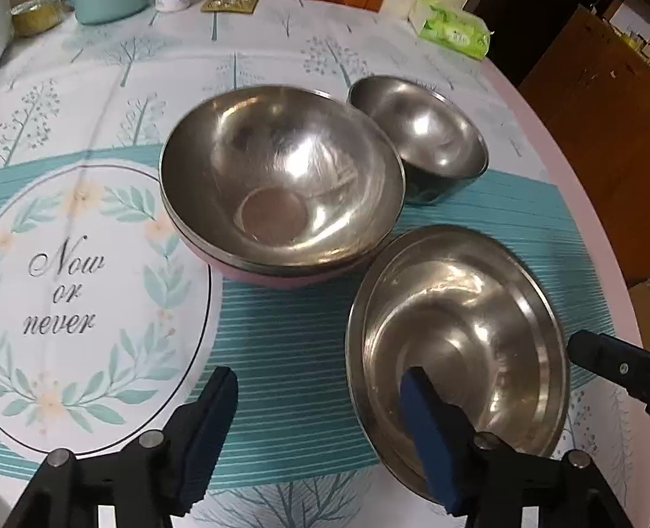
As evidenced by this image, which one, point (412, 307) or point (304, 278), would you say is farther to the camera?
point (412, 307)

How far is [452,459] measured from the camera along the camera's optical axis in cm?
6.7

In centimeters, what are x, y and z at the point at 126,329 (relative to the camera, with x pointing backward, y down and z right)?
(-15.9, 3.4, -10.8)

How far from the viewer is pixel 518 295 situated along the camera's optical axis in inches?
7.43

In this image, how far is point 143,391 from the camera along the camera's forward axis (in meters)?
0.148

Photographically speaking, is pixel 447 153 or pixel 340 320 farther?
pixel 447 153

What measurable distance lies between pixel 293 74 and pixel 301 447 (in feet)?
1.055

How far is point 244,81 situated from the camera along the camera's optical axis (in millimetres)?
278

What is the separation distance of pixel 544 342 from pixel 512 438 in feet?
0.209

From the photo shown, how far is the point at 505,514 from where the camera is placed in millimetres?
47

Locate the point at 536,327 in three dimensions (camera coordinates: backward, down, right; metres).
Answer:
(-0.183, 0.038, 0.136)

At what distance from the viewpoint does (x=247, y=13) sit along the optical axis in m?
0.359

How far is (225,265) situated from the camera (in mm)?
134

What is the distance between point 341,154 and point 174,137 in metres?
0.090

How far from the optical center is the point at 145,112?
0.233 metres

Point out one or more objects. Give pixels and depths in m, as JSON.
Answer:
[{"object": "wide steel bowl", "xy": [461, 334], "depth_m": 0.201}]

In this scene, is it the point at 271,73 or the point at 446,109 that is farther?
the point at 271,73
